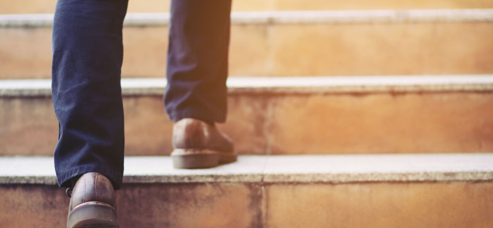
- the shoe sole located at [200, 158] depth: 90.5 cm
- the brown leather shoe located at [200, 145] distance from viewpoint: 91.0 cm
